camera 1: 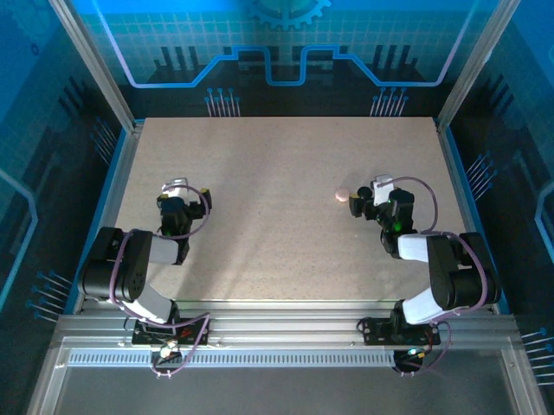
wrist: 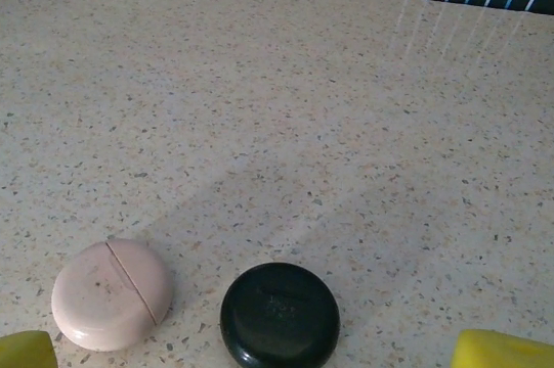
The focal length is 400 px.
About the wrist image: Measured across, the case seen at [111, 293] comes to 4.8 centimeters.
